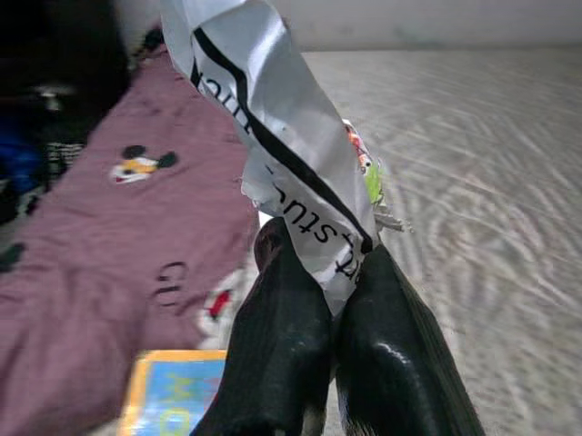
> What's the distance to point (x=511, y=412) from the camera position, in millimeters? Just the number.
397
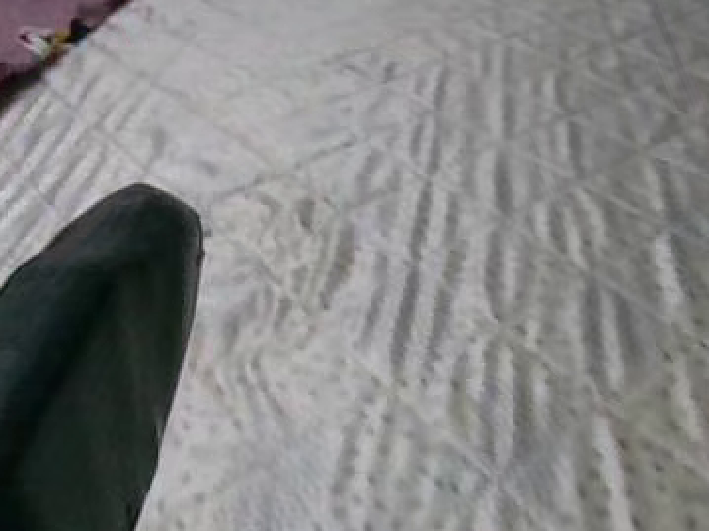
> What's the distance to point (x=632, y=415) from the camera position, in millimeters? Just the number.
508
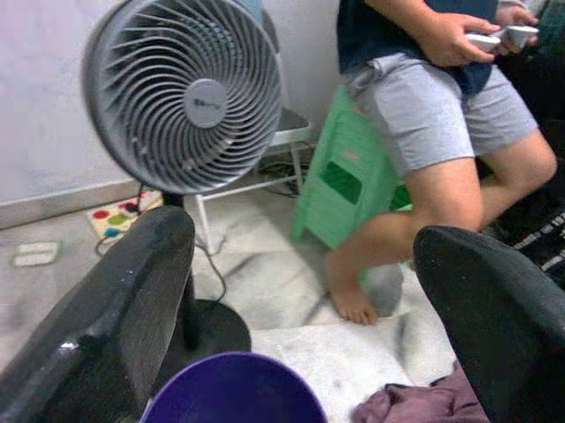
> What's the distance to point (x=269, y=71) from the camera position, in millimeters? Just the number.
500
